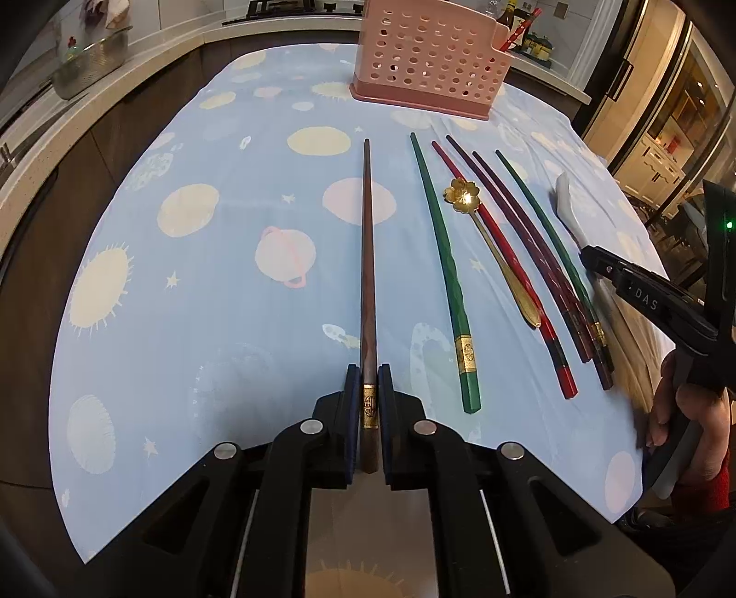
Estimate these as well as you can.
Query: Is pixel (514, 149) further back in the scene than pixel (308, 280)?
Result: yes
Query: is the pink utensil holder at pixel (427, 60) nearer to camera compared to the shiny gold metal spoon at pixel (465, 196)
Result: no
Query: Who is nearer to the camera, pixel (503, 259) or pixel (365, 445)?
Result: pixel (365, 445)
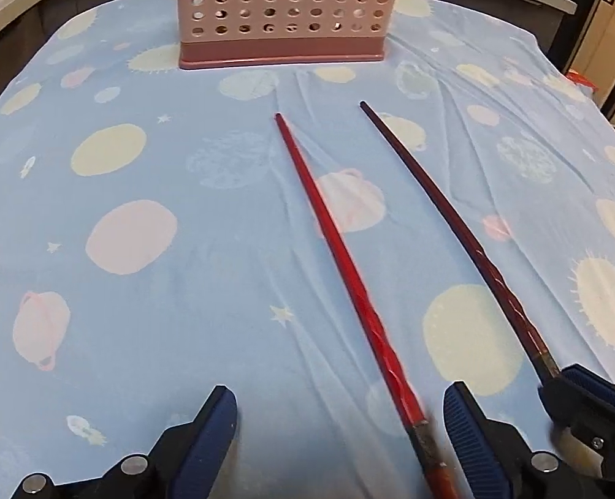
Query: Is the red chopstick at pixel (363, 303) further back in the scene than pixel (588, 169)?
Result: no
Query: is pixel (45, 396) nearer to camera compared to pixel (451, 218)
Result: yes
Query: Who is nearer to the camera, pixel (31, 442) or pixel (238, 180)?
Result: pixel (31, 442)
